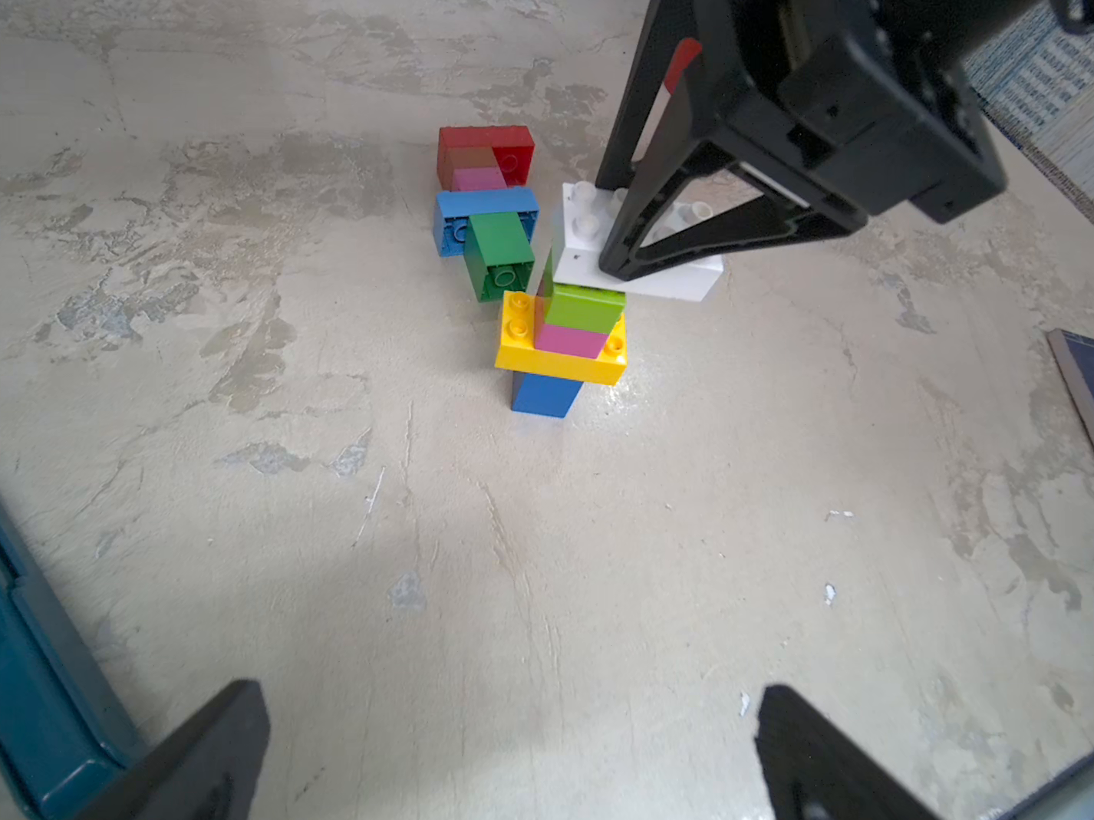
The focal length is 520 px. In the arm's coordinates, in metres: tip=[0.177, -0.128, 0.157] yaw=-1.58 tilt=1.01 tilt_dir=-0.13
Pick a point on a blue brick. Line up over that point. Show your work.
Blue brick: pixel (543, 394)
Going straight down, the gripper lands at: (454, 726)
Offset right in the image ≈ 0.037 m
Offset up in the image ≈ 0.144 m
Image right, in the arm's axes = (cos(yaw), sin(yaw)) = (cos(-1.58), sin(-1.58)) = (-0.009, -1.000)
Image up, in the arm's axes = (-sin(yaw), cos(yaw)) = (1.000, -0.009)
Move = offset right × image right + offset up × image up = 0.037 × (-0.009, -1.000) + 0.144 × (1.000, -0.009) = (0.144, -0.038) m
Goal = tip + move = (0.177, -0.128) + (0.144, -0.038) = (0.321, -0.166) m
Length of the move = √(0.144² + (-0.038)²) = 0.149 m
Lined up to begin with (within 0.02 m)? 0.149 ≥ 0.02, so no
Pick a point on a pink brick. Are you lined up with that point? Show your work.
Pink brick: pixel (472, 179)
Going straight down, the gripper lands at: (454, 726)
Offset right in the image ≈ -0.008 m, after correcting for the viewing angle (in raw pixels, the point is right of the landing spot)
Offset up in the image ≈ 0.281 m
Image right, in the arm's axes = (cos(yaw), sin(yaw)) = (cos(-1.58), sin(-1.58)) = (-0.009, -1.000)
Image up, in the arm's axes = (-sin(yaw), cos(yaw)) = (1.000, -0.009)
Move = offset right × image right + offset up × image up = -0.008 × (-0.009, -1.000) + 0.281 × (1.000, -0.009) = (0.281, 0.005) m
Goal = tip + move = (0.177, -0.128) + (0.281, 0.005) = (0.458, -0.123) m
Length of the move = √(0.281² + 0.005²) = 0.281 m
Lined up (within 0.02 m)? 0.281 ≥ 0.02, so no
